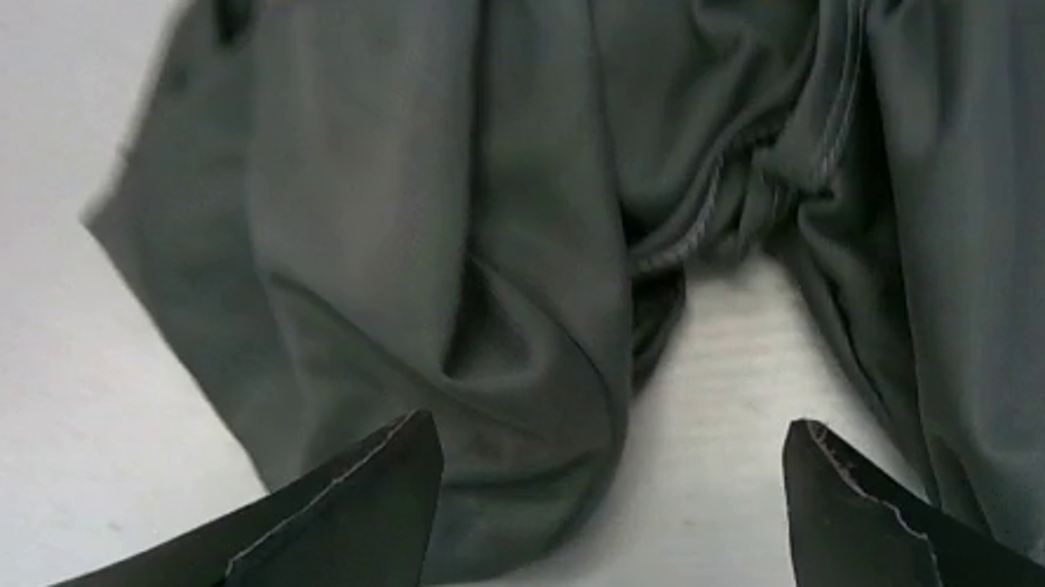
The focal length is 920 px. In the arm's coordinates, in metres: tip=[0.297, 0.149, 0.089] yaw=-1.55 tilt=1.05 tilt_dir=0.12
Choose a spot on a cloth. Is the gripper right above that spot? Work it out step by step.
Cloth: at (630, 22)
Going straight down, the gripper lands at: (672, 456)
Gap right in the image ~ -0.004 m
Gap up in the image ~ 0.090 m
Image right, in the arm's axes = (cos(yaw), sin(yaw)) = (cos(-1.55), sin(-1.55)) = (0.021, -1.000)
Image up, in the arm's axes = (-sin(yaw), cos(yaw)) = (1.000, 0.021)
Move = gap right * image right + gap up * image up = -0.004 * (0.021, -1.000) + 0.090 * (1.000, 0.021) = (0.090, 0.006) m
Goal = tip + move = (0.297, 0.149) + (0.090, 0.006) = (0.387, 0.155) m
Length of the move = sqrt(0.090**2 + 0.006**2) = 0.090 m
Lined up (within 0.02 m)? 0.090 >= 0.02, so no
